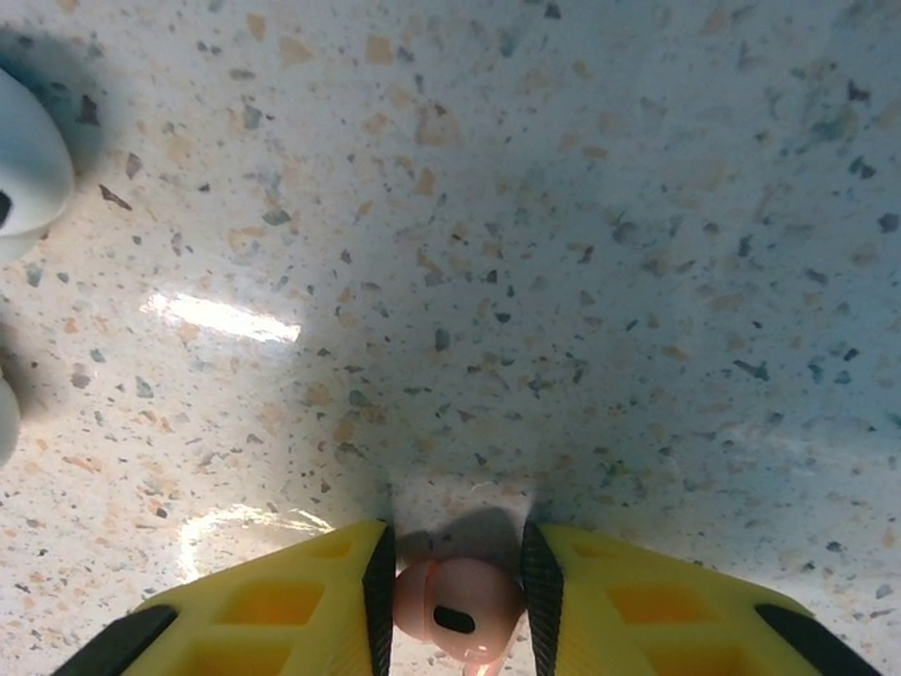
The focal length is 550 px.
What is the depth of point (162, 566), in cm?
10.1
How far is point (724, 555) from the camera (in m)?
0.089
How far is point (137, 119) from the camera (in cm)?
6.4
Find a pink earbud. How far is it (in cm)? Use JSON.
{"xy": [461, 604], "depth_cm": 8.4}
